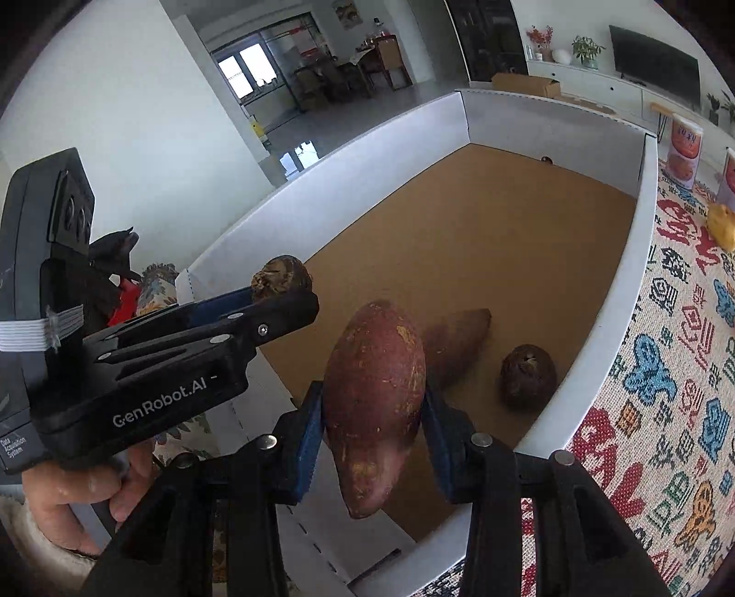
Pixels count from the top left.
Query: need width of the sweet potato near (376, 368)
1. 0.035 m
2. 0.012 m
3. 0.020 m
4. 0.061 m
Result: 1.
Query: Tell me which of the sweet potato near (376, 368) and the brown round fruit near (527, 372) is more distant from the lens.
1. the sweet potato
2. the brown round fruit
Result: 2.
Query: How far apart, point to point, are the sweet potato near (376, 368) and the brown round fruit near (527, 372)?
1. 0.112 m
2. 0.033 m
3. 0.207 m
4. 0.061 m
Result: 1.
